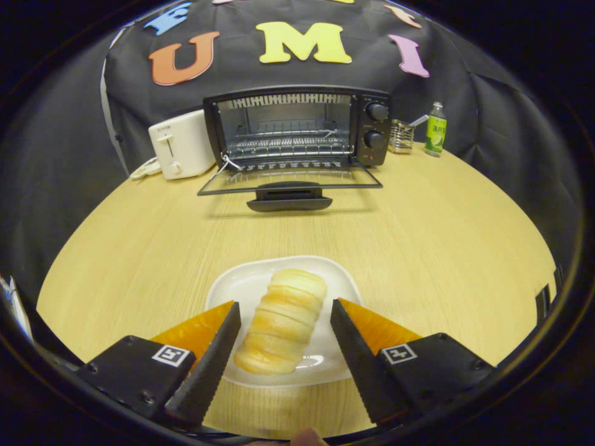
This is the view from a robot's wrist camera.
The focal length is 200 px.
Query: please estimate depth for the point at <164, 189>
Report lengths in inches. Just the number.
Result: 13.8
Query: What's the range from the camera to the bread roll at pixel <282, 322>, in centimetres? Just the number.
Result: 11.4
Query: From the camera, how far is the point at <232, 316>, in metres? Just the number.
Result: 0.116
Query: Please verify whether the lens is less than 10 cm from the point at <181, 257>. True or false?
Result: false
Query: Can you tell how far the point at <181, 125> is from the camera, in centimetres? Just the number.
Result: 28.6
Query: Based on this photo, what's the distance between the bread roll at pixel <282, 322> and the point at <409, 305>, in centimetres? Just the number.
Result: 12.1
